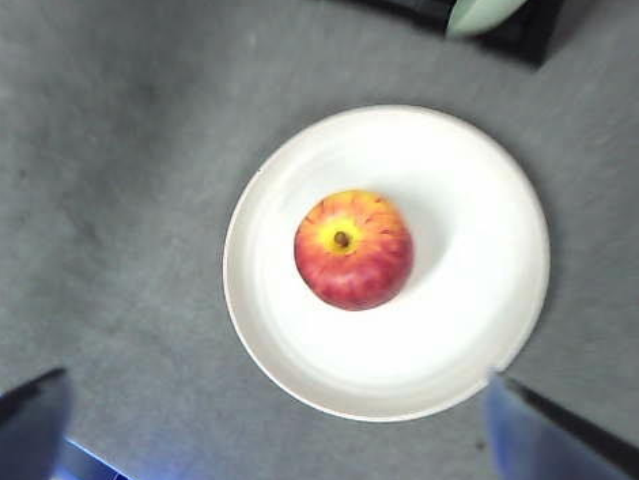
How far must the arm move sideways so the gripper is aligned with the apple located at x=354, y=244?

Right: 1.5 in

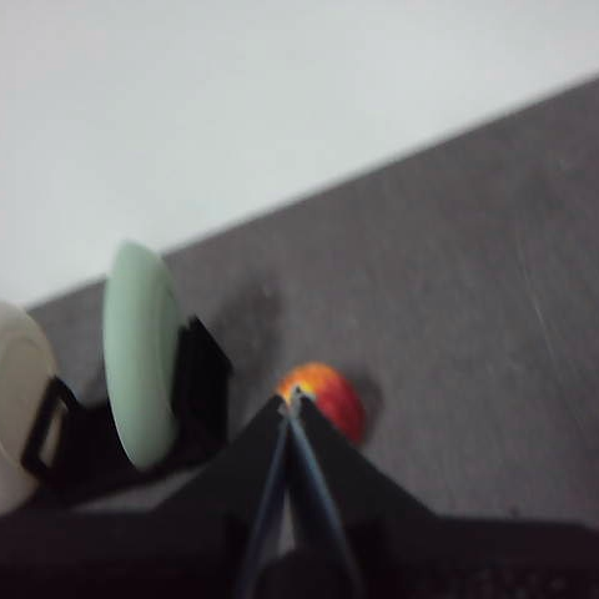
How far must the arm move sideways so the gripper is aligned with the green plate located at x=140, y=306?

Left: 4.5 in

